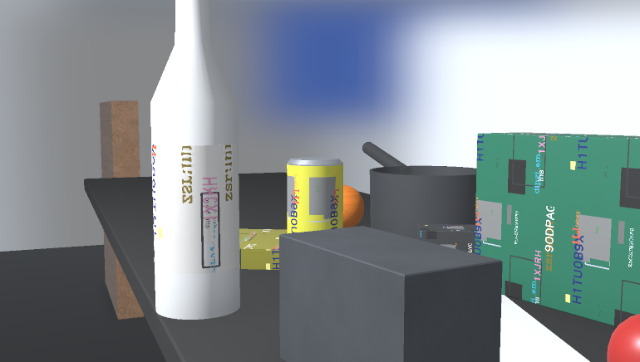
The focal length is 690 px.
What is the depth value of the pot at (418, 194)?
Around 91.4cm.
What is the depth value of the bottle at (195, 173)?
Around 58.6cm.
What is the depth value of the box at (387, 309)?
Around 38.4cm.
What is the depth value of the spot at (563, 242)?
Around 61.3cm.
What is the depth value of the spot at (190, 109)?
Around 58.0cm.
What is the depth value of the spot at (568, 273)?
Around 61.0cm.
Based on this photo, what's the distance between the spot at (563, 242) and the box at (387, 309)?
About 29.1cm.
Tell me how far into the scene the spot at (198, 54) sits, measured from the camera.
59.5cm, roughly.
